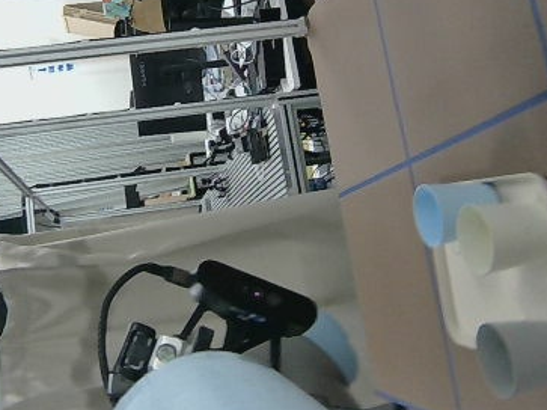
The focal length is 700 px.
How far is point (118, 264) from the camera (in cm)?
197.7
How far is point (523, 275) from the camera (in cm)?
80.9
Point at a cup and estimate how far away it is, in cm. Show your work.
Position in the image: (522, 354)
Edges: (523, 322), (528, 389)
Apparent size = √((528 − 523)² + (389 − 322)²) = 67 px
Actual size ≈ 6.7 cm
Depth = focal length × actual size / apparent size = 700 × 6.7 / 67 = 70.0 cm
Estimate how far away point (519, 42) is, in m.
0.768
